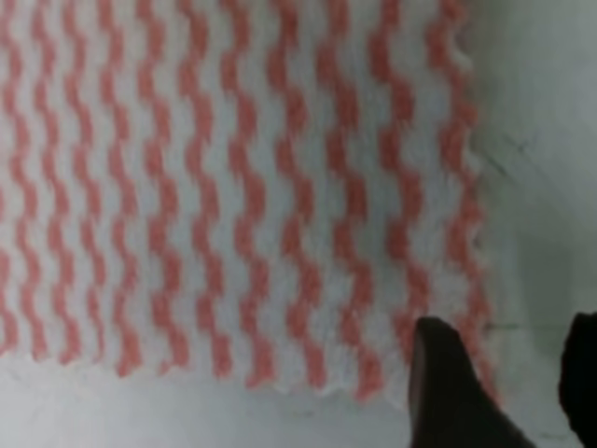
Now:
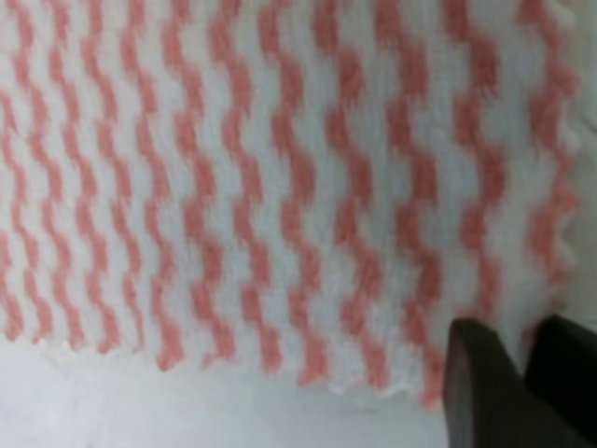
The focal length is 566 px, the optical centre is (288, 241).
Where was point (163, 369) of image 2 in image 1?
[122, 375]
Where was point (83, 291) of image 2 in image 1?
[49, 304]
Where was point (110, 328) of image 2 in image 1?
[72, 339]
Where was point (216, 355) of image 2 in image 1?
[172, 361]
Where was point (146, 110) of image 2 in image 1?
[119, 137]
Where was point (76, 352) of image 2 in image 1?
[39, 364]
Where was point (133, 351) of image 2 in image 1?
[93, 361]
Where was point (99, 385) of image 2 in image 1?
[58, 397]
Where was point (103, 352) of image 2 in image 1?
[64, 363]
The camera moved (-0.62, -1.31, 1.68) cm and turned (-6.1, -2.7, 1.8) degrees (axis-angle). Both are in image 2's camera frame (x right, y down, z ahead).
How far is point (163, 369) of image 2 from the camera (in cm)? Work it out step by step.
Match in image 1: (122, 375)
Lens distortion: small
Corrected for the turn = (122, 375) rotated by (6.1, 2.7, -1.8) degrees = (157, 316)
Shift in y = 316 - 369 = -53 px
Pixels from centre = 316 - 241 = 75 px
Depth = (focal length × move down - pixels from centre × move ahead) / shift = (566 × (-1.31) - 75 × 1.68) / (-53) = (-741.46 - 126) / (-53) = -867.46 / (-53) = 16.4 cm
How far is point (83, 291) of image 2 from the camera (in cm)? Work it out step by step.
Match in image 1: (49, 304)
Lens distortion: small
Corrected for the turn = (49, 304) rotated by (6.1, 2.7, -1.8) degrees = (82, 250)
Shift in y = 250 - 291 = -41 px
Pixels from centre = 250 - 241 = 9 px
Depth = (focal length × move down - pixels from centre × move ahead) / shift = (566 × (-1.31) - 9 × 1.68) / (-41) = (-741.46 - 15.12) / (-41) = -756.58 / (-41) = 18.5 cm
